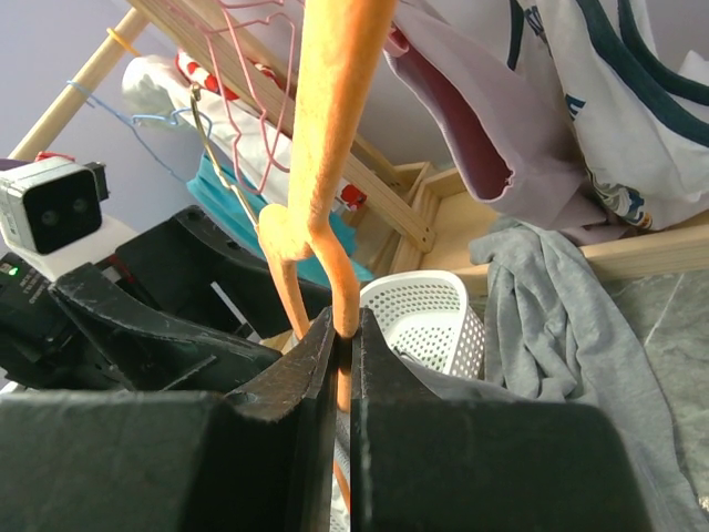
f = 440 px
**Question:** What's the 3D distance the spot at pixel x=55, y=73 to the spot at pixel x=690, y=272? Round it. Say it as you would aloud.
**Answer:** one hundred two centimetres

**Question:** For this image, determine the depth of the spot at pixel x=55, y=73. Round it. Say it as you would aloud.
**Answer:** seventy-eight centimetres

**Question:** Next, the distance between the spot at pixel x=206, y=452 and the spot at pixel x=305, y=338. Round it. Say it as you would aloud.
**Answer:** eight centimetres

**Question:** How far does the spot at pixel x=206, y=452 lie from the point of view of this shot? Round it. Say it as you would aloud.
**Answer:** three centimetres

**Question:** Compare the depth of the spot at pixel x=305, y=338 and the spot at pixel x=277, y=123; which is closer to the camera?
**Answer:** the spot at pixel x=305, y=338

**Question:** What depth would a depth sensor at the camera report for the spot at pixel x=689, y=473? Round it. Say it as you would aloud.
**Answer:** thirty-five centimetres

